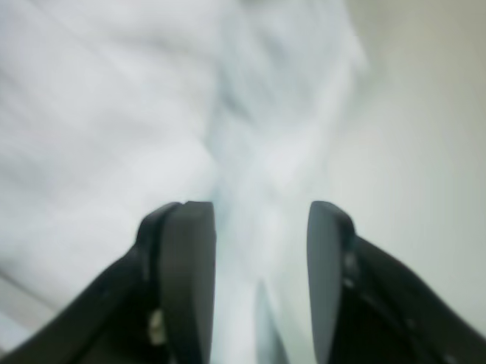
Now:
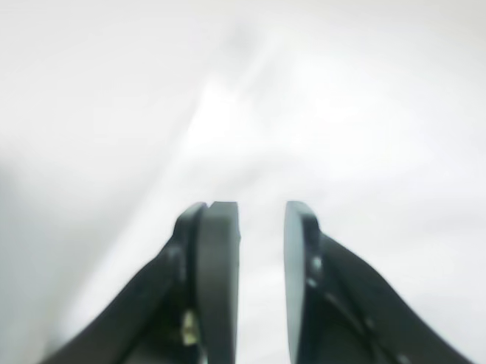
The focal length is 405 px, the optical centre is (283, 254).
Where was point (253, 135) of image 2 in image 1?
out of view
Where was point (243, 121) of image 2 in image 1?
out of view
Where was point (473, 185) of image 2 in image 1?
out of view
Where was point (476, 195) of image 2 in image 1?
out of view
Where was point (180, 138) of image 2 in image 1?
out of view
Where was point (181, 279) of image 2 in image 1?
on the gripper
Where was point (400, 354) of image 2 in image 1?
on the gripper
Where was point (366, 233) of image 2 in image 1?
out of view
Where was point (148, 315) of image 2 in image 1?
on the gripper
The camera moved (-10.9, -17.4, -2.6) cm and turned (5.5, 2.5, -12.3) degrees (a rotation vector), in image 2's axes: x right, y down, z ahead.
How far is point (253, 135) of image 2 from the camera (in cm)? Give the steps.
In image 1: out of view, so can't triangulate
Estimated depth ≈ 24.4 cm
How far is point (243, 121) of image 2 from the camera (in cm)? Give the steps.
In image 1: out of view, so can't triangulate
Estimated depth ≈ 24.5 cm
